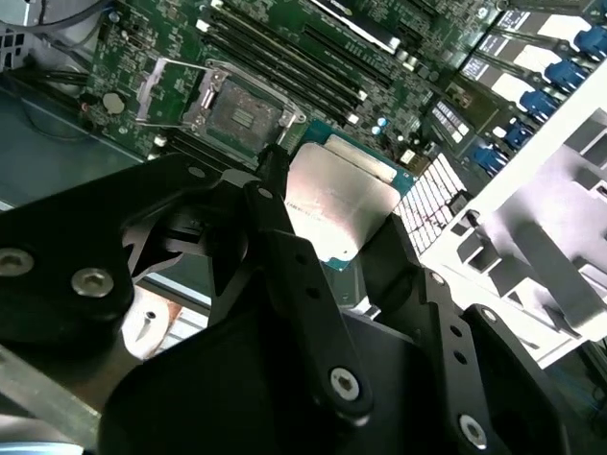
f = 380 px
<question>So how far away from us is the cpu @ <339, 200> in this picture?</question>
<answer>14.8 centimeters</answer>
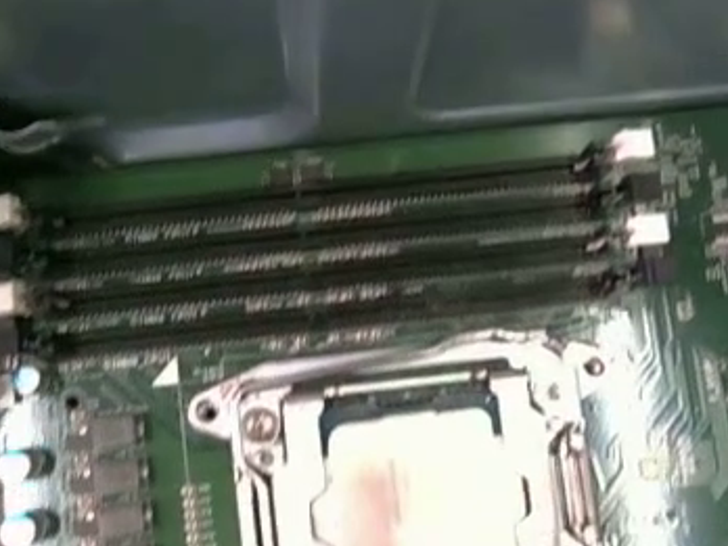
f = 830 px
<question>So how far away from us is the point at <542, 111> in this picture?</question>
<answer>21.3 centimeters</answer>
